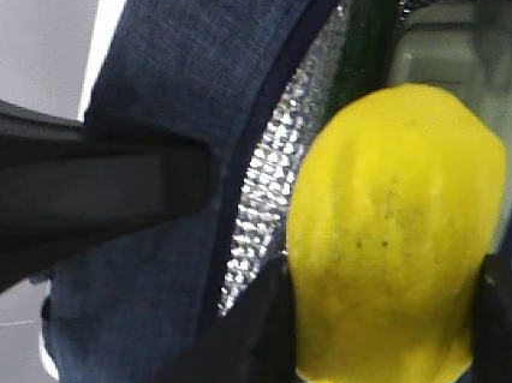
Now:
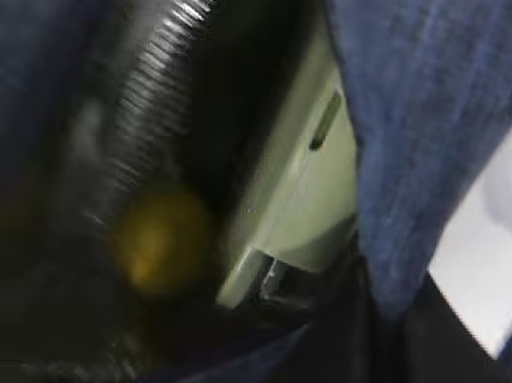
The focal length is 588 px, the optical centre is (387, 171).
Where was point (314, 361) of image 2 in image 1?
on the gripper
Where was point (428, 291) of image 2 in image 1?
on the gripper
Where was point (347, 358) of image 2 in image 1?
on the gripper
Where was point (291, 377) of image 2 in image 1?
on the gripper
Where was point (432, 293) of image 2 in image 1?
on the gripper
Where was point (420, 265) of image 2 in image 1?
on the gripper
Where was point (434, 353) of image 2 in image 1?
on the gripper
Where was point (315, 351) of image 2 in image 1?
on the gripper
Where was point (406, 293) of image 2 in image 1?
on the gripper
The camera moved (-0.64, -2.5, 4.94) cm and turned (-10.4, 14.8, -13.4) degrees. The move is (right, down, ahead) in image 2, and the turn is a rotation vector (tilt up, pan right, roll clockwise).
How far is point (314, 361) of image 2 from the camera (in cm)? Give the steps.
Same point in image 1: it moves with the camera, so can't triangulate
Depth by eye ≈ 8.0 cm
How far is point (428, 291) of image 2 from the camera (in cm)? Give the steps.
Same point in image 1: it moves with the camera, so can't triangulate
Depth by eye ≈ 10.0 cm
